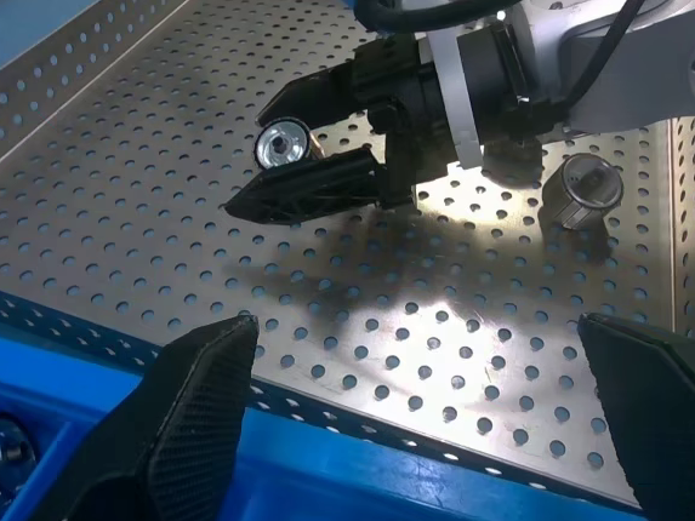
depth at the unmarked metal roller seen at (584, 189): 25 cm
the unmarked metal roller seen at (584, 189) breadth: 4 cm
